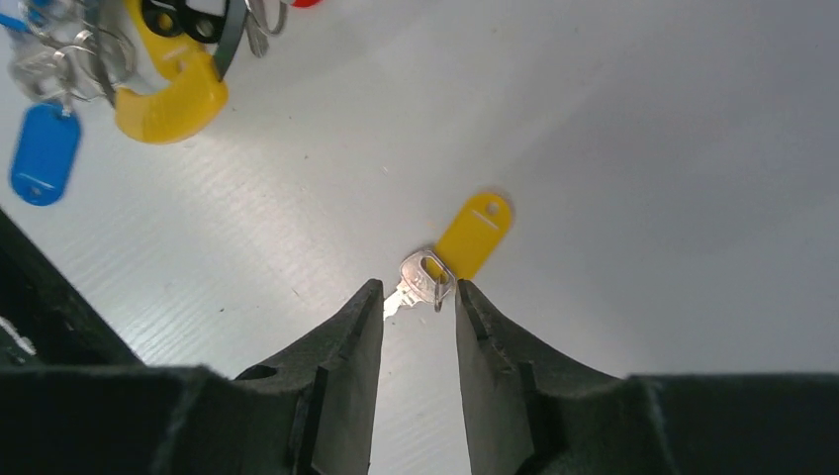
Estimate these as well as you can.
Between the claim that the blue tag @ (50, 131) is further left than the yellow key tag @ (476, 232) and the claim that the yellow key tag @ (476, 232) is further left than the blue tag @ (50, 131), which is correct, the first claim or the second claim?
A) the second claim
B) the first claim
B
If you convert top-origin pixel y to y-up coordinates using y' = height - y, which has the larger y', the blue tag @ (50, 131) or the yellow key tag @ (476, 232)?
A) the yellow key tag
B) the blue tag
B
